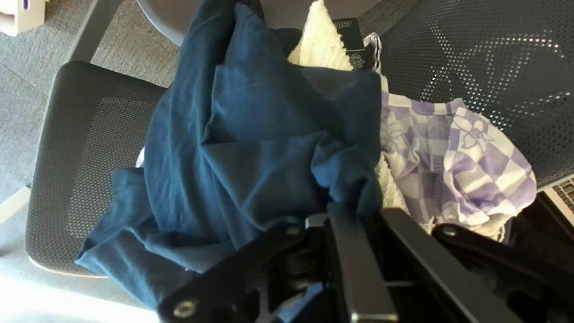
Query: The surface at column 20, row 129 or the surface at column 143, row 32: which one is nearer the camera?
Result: the surface at column 143, row 32
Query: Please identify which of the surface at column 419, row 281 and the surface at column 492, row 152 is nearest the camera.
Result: the surface at column 419, row 281
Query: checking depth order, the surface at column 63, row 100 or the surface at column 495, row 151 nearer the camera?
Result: the surface at column 495, row 151
